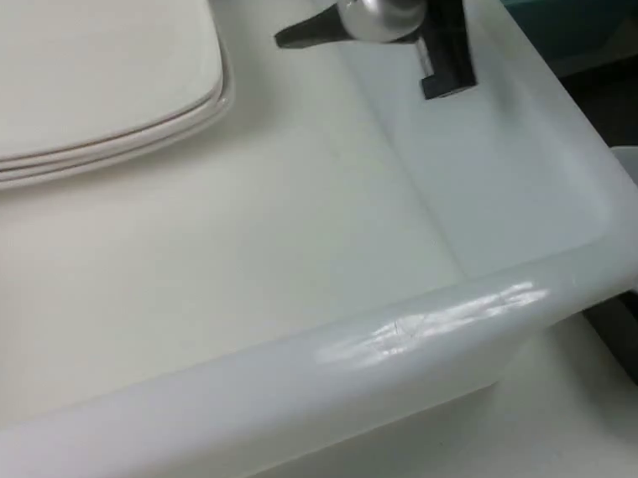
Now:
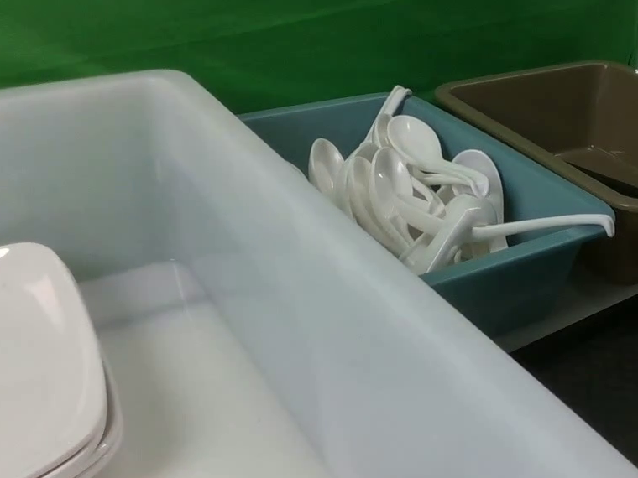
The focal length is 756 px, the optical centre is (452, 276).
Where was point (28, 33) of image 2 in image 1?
out of view
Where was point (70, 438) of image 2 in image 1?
[199, 90]
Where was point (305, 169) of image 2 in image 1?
out of view
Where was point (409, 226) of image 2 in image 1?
out of view
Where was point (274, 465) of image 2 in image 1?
[354, 140]
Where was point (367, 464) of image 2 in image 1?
[434, 151]
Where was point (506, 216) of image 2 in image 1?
out of view
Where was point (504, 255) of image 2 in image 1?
out of view
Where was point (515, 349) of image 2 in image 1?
[567, 74]
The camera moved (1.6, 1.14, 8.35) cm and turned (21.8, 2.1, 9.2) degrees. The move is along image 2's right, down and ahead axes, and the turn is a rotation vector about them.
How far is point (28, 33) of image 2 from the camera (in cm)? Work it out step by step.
Match in image 1: out of view, so can't triangulate
Estimated depth ≈ 52.1 cm
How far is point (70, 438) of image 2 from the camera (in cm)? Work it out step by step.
Match in image 1: (199, 90)
Lens distortion: small
Without the rotation = (199, 90) rotated by (-21.8, -2.1, -9.2) degrees = (167, 426)
Shift in x = 167 - 70 = 97 px
Pixels from centre = 167 - 452 = -285 px
Depth = (focal length × move right - pixels from centre × move ahead) / shift = (756 × 1.6 - (-285) × 8.35) / 97 = (1209.6 - (-2379.75)) / 97 = 3589.35 / 97 = 37.0 cm
